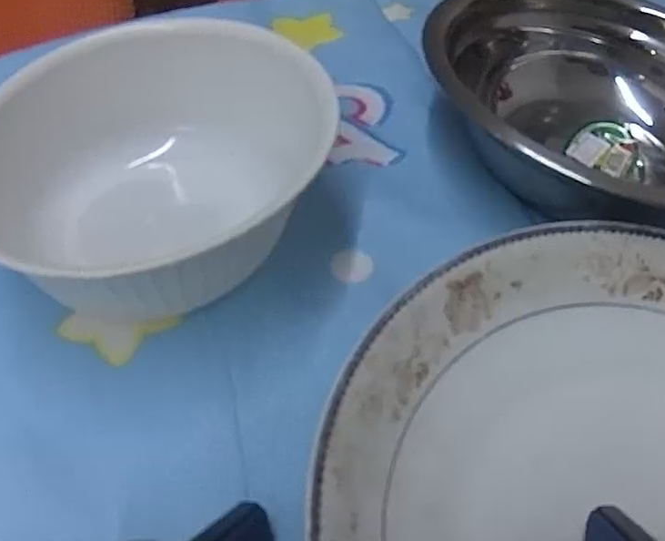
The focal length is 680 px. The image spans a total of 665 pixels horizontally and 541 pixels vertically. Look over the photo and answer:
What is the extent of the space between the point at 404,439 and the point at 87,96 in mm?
157

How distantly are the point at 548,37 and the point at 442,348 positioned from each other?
0.153 meters

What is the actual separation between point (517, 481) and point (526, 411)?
2.0 cm

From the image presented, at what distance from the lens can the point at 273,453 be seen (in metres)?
0.174

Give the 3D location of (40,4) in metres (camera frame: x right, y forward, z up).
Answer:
(-0.309, 0.619, 0.278)

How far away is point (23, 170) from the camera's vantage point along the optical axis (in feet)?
0.668

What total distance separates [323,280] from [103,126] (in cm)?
9.7

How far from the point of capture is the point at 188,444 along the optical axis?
0.573 feet

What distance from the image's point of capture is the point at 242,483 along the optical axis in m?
0.168

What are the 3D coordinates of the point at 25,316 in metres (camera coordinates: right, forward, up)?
(-0.099, 0.201, -0.012)

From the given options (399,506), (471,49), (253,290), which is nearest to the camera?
(399,506)

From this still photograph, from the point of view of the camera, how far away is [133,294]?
0.167 m

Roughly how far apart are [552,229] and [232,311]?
97 millimetres

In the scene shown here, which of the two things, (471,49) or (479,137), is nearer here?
(479,137)

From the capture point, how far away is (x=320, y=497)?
13.5 centimetres

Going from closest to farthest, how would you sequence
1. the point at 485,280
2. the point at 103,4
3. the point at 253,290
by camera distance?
the point at 485,280, the point at 253,290, the point at 103,4

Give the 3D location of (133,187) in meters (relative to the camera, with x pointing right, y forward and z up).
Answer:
(-0.071, 0.232, 0.030)

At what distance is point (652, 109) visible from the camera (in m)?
0.252

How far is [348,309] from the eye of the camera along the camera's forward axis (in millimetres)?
205

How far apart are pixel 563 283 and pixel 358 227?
0.071m

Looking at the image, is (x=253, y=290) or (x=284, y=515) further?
(x=253, y=290)

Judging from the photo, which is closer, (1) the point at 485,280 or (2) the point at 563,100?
(1) the point at 485,280

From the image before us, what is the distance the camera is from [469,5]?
0.811ft
